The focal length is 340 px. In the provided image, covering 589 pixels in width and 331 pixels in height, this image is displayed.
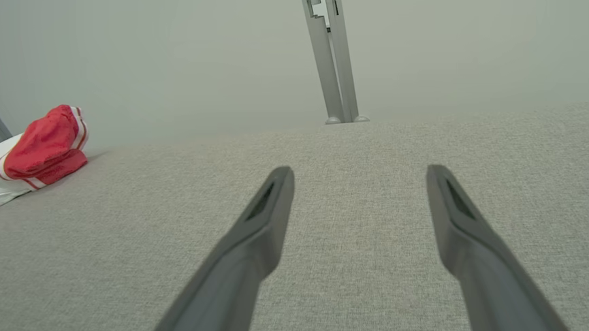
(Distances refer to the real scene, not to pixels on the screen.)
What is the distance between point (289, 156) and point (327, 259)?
0.174 meters

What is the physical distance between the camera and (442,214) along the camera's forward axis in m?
0.085

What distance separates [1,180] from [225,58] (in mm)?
455

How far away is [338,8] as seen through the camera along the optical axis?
0.649m

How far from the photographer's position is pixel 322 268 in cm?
25.5

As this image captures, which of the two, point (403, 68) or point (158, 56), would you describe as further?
point (158, 56)

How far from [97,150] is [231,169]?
326mm

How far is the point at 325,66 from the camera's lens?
0.732 meters

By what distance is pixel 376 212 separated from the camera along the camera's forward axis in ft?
0.943

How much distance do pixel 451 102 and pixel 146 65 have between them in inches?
28.22

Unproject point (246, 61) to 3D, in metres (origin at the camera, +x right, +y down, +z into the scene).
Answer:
(-0.105, -0.235, 0.774)

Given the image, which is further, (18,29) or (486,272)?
(18,29)

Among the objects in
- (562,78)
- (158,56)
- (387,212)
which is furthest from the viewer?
(158,56)

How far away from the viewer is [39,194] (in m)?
0.497

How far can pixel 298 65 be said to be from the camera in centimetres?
74.7

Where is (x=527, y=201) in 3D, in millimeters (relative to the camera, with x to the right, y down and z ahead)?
(192, 31, 253)

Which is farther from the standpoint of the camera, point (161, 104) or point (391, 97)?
point (161, 104)

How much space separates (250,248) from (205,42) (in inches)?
30.61

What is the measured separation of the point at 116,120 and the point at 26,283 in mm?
711

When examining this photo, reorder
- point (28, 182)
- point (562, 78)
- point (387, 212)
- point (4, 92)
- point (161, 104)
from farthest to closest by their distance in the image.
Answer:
point (4, 92) > point (161, 104) > point (562, 78) > point (28, 182) > point (387, 212)

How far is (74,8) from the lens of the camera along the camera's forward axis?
811mm

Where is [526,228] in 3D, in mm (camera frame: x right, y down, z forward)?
(176, 49, 232)

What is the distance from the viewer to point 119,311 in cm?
27.8
